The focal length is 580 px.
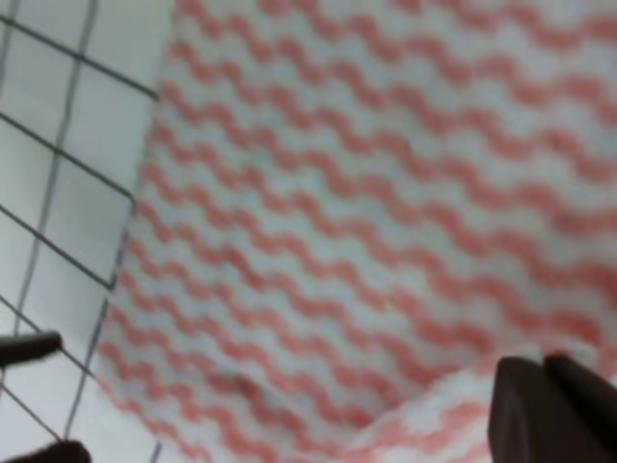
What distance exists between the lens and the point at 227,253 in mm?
210

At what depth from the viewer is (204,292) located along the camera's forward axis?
0.216 metres

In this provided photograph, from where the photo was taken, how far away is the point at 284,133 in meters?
0.194

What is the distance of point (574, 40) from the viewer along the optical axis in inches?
5.94

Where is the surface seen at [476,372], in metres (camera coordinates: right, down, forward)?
(0.051, 0.035, 0.168)

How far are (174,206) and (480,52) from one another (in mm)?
119

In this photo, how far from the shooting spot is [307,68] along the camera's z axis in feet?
0.617

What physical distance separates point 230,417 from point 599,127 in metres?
0.148

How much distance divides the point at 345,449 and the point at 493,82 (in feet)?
0.393

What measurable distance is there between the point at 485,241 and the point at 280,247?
67 millimetres

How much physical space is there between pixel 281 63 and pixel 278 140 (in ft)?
0.081

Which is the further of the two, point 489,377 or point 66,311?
point 66,311

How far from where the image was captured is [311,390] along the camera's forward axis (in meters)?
0.194

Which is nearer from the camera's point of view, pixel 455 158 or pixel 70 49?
pixel 455 158

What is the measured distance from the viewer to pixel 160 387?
22.7 centimetres

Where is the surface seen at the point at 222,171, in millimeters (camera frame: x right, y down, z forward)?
(-27, -27, 208)

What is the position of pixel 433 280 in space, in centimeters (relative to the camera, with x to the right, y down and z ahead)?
(4.0, 0.9, 17.2)

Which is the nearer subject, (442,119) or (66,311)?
(442,119)

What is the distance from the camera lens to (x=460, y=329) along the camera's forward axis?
17.0 cm

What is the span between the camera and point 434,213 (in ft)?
0.559

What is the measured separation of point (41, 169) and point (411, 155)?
17.1 cm
